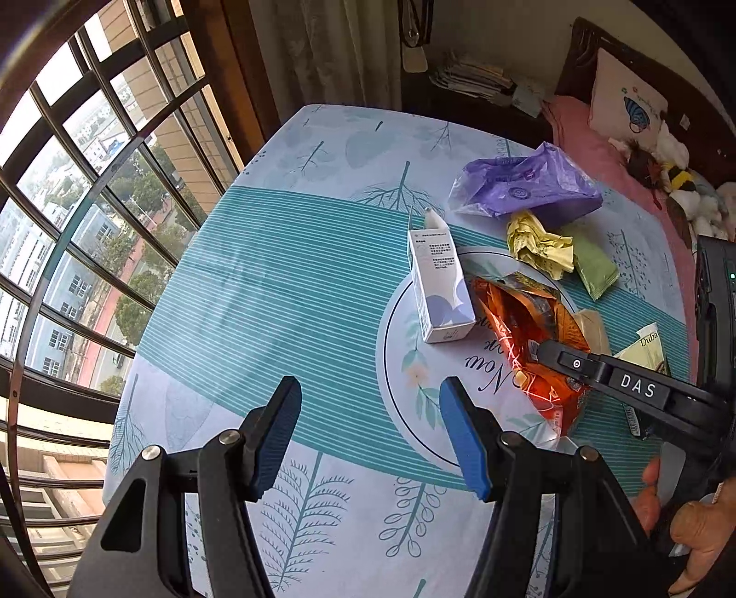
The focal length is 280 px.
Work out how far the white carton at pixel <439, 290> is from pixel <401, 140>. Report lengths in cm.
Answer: It comes to 24.3 cm.
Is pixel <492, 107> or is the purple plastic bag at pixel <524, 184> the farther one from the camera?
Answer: I think pixel <492, 107>.
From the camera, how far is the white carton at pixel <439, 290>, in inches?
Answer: Around 8.0 in.
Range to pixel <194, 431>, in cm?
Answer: I'd say 20.2 cm.
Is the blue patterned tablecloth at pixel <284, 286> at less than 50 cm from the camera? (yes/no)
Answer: Yes.
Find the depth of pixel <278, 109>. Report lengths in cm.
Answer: Roughly 59.2 cm from the viewpoint.
